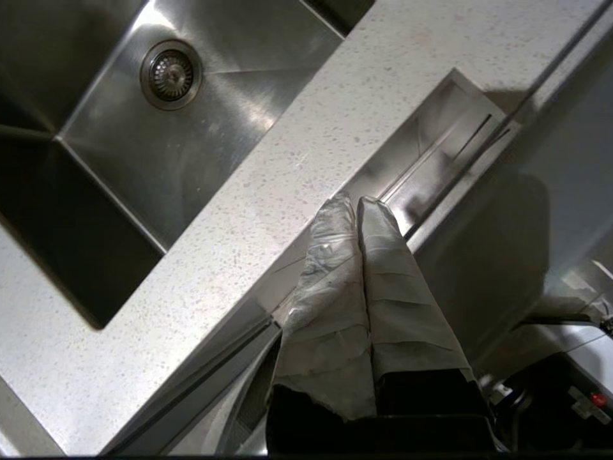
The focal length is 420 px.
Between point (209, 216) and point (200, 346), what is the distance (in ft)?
0.485

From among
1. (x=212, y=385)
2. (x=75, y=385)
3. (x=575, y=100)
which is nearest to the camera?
(x=575, y=100)

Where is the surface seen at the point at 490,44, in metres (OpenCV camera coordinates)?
(0.170, -0.171, 0.377)

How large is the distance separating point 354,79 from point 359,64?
0.015 m

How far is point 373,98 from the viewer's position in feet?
1.341

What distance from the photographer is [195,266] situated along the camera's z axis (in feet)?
1.526

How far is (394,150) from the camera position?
0.412 meters

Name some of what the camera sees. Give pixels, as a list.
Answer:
- steel sink (96, 140)

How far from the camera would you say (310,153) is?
1.416 feet

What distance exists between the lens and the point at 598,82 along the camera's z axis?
0.352 meters

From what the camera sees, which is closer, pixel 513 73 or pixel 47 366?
pixel 513 73

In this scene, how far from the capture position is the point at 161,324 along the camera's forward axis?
482 millimetres

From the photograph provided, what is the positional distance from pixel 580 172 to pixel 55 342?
24.35 inches

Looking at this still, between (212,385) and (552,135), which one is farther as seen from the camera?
(212,385)

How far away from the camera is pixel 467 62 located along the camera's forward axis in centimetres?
38.3

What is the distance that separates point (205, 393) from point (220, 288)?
51.9cm

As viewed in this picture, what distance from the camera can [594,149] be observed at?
358 mm

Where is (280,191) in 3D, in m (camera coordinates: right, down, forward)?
(-0.027, -0.041, 0.443)
